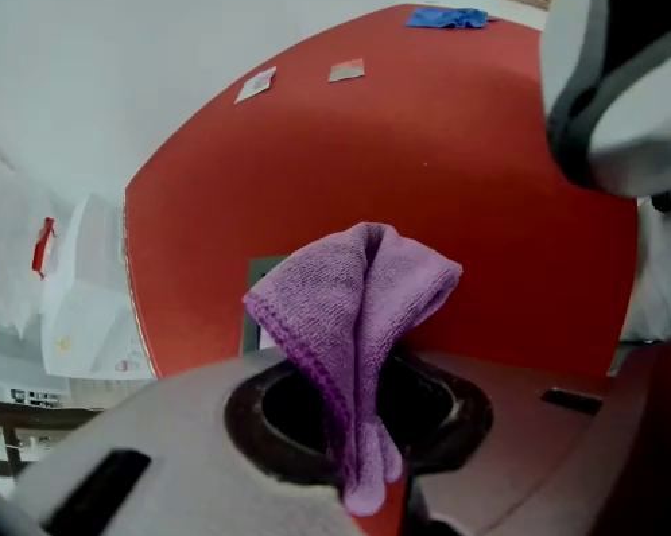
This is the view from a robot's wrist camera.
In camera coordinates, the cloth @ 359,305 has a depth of 3.7 in.
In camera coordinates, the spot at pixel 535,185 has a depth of 5.0 in.
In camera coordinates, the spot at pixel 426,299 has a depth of 3.7 in.
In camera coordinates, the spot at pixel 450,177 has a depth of 6.1 in.
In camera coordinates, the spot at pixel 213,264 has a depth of 7.8 in.
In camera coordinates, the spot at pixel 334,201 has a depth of 7.1 in.
